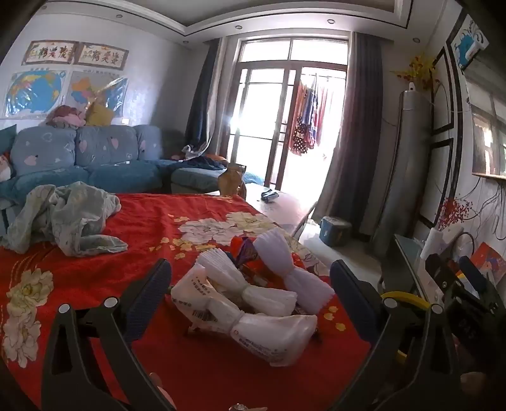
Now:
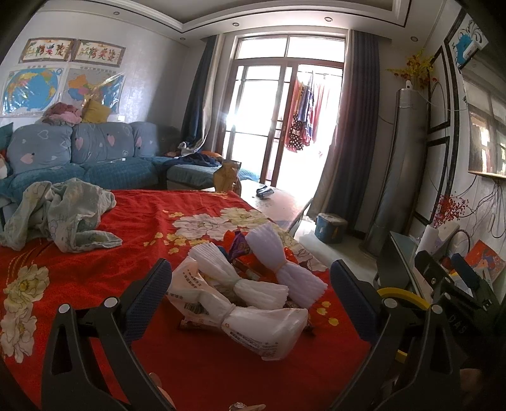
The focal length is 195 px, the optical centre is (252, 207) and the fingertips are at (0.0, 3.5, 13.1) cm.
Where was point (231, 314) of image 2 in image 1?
[239, 321]
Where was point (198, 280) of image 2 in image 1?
[206, 287]
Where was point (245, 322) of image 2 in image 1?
[254, 329]
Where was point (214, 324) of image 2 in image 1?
[222, 331]
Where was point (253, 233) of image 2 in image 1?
[261, 238]
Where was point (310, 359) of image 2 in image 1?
[317, 364]
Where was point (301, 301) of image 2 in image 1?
[309, 307]
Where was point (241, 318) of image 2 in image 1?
[250, 325]
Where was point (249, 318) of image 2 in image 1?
[258, 325]
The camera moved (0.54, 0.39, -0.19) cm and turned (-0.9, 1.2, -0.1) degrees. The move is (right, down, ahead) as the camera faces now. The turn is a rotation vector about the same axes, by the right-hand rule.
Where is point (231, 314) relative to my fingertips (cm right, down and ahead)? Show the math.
Same point in image 1: (239, 321)
Lens distortion: too large to triangulate
Depth ≈ 18.4 cm
Right of the camera ≈ -2.2 cm
Down from the camera ≈ 11.3 cm
From the fingertips = (right, down, depth) - fingertips = (-2.2, 11.3, 18.4) - (0.0, 3.5, 13.1) = (-2.2, 7.8, 5.3) cm
Between the fingers? no
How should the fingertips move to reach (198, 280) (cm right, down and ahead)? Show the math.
Same point in image 1: (206, 287)
Lens distortion: small
Corrected for the turn = (206, 287) rotated by (0.9, -1.2, 0.1) degrees = (202, 284)
Disparity in x = 202 - 198 = 4 px, too small to triangulate
Depth ≈ 19.6 cm
Right of the camera ≈ -5.9 cm
Down from the camera ≈ 8.0 cm
From the fingertips = (right, down, depth) - fingertips = (-5.9, 8.0, 19.6) - (0.0, 3.5, 13.1) = (-5.9, 4.5, 6.5) cm
Between the fingers? no
